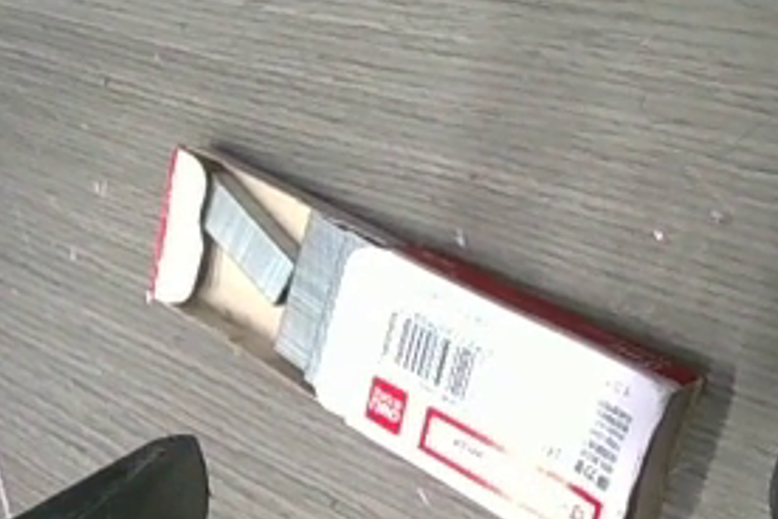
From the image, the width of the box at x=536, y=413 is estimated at 1.6 in.
